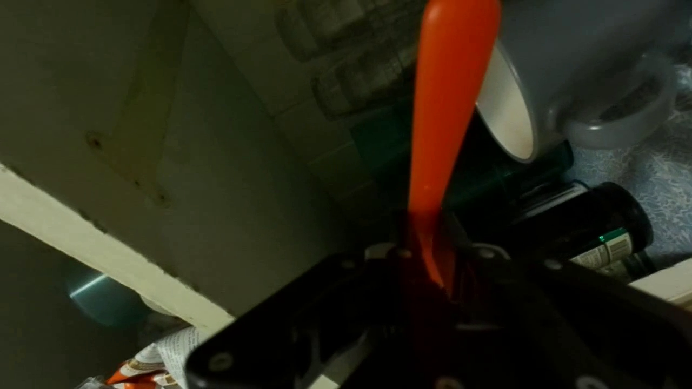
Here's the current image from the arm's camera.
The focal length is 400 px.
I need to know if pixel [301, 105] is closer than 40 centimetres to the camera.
nope

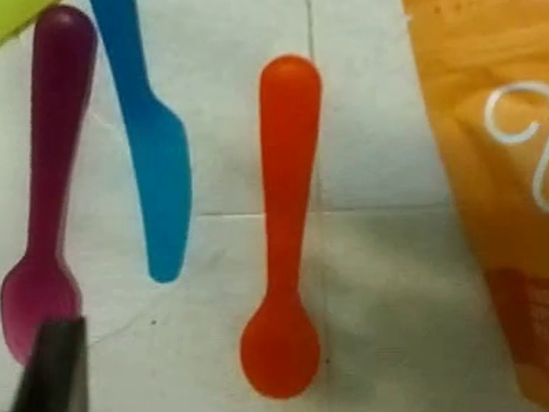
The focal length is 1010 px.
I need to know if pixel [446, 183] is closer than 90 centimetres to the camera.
yep

